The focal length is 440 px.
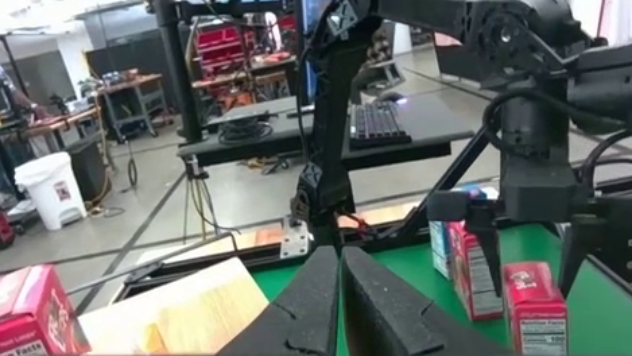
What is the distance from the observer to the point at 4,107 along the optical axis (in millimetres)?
3858

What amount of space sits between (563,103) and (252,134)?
2.998ft

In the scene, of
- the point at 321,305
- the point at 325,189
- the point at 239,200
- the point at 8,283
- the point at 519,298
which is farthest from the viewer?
the point at 239,200

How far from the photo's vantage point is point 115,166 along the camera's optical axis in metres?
5.051

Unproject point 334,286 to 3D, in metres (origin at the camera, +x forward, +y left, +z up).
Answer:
(0.081, -0.003, -0.020)

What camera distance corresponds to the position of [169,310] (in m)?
0.438

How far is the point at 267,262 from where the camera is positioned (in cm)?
77.4

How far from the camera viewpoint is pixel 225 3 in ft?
4.031

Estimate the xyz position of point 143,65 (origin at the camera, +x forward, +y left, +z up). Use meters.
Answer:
(5.327, 2.135, 1.387)

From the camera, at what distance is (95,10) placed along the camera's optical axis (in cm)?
498.0

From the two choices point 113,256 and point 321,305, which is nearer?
point 321,305

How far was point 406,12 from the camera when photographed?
0.474 m

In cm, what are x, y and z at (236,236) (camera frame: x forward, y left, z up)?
(90.3, 16.7, -12.2)

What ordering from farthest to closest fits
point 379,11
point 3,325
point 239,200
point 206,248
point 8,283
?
point 239,200 > point 206,248 > point 379,11 > point 8,283 > point 3,325

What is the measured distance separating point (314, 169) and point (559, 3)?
40.3 cm

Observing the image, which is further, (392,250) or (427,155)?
(427,155)

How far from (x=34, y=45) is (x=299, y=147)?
5116 mm

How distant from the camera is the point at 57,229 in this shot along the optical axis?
371.7 centimetres

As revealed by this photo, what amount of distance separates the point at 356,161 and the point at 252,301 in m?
0.747

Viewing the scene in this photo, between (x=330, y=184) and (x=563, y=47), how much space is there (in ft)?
1.288

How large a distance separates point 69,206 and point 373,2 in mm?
3990

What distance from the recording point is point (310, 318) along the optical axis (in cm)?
6.8

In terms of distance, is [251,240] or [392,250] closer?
[392,250]
